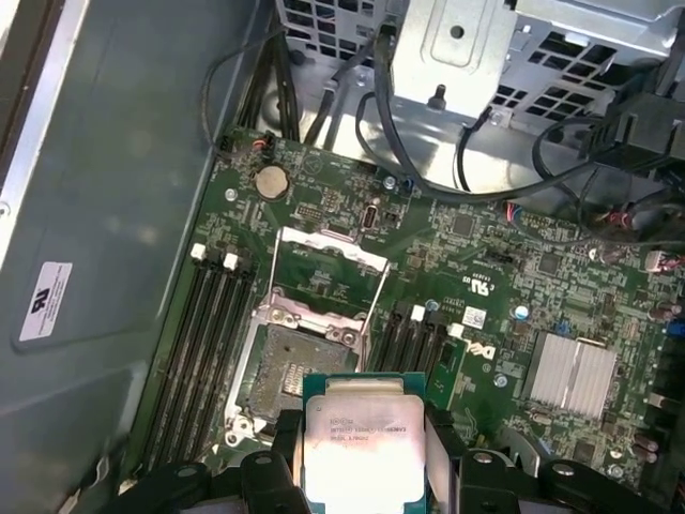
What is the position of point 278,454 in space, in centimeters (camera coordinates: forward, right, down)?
(11.1, -1.6, 5.1)

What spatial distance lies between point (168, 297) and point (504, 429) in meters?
0.212

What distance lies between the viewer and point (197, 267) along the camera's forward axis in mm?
262

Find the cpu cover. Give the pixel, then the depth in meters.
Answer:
(330,244), 0.267 meters

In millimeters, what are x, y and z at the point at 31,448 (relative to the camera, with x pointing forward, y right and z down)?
(177, -130, 78)

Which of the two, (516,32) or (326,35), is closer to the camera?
(516,32)

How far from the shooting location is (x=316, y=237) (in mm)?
267

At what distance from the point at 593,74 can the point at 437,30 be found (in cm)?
9.2

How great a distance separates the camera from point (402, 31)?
18.9 centimetres

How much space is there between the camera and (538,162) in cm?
25.4

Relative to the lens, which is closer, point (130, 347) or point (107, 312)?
point (107, 312)

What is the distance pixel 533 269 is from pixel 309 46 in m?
0.201

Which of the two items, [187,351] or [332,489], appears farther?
[187,351]

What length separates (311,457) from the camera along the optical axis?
0.497ft

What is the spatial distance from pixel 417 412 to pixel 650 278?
8.00 inches

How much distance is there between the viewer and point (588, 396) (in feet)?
0.819

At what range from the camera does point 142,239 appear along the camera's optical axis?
21.6cm

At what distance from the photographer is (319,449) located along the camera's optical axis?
151 mm
